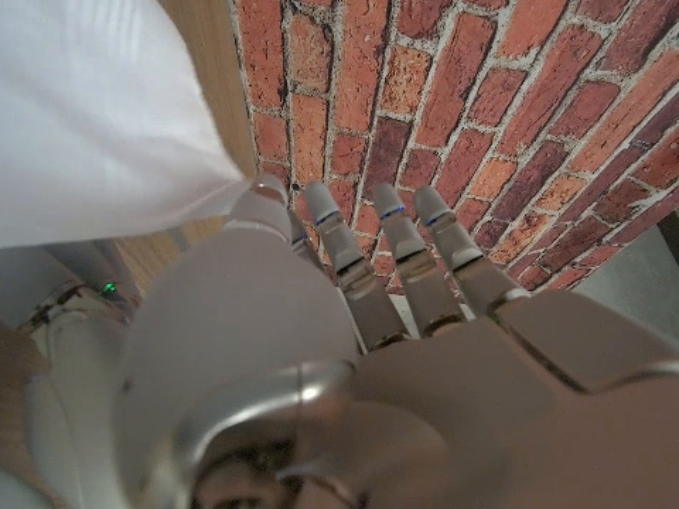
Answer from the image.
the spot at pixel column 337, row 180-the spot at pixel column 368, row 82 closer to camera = spot at pixel column 368, row 82
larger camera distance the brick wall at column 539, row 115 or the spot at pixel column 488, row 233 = spot at pixel column 488, row 233
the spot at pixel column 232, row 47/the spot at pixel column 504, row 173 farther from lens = spot at pixel column 504, row 173
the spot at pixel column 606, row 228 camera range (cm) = 66
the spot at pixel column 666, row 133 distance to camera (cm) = 49
